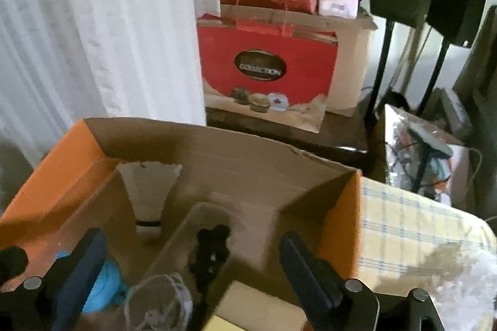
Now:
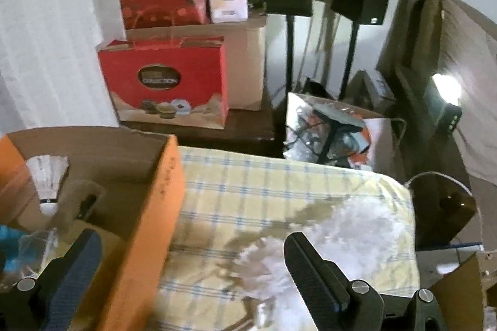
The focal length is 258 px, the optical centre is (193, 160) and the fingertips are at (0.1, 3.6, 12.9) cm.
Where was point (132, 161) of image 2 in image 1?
[284, 186]
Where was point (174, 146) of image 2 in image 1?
[361, 186]
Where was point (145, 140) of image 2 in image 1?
[312, 165]
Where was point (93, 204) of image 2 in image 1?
[226, 239]
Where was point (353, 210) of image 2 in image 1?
[465, 258]
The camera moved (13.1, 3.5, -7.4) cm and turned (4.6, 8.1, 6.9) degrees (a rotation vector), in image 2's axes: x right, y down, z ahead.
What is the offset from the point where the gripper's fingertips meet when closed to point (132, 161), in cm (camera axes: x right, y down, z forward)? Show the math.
In image 1: (284, 186)
Lens distortion: small
Without the rotation = (284, 186) rotated by (-4.6, -8.1, -6.9) degrees = (249, 197)
Disparity in x = 249 − 132 = 117 px
Pixels from centre = 249 − 193 = 56 px
Depth = (focal length × move right − pixels from centre × move ahead) / disparity = (258 × 13.1 − 56 × (-7.4)) / 117 = (3379.8 − (-414.4)) / 117 = 3794.2 / 117 = 32.4 cm
Right of the camera ≈ -7.9 cm
Down from the camera ≈ 0.0 cm
From the fingertips = (right, down, depth) − fingertips = (-7.9, 0.0, 32.4) − (0.1, 3.6, 12.9) = (-8.0, -3.6, 19.5) cm
Between the fingers? no
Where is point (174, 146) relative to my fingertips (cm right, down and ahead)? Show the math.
In image 1: (361, 186)
Lens distortion: too large to triangulate
Depth by eye ≈ 27.2 cm
Right of the camera = (x − centre x) × depth / focal length = (174 − 193) × 27.2 / 258 = -2.0 cm
Down from the camera = (y − centre y) × depth / focal length = (146 − 160) × 27.2 / 258 = -1.5 cm
From the fingertips = (right, down, depth) − fingertips = (-2.0, -1.5, 27.2) − (0.1, 3.6, 12.9) = (-2.1, -5.1, 14.3) cm
Between the fingers? no
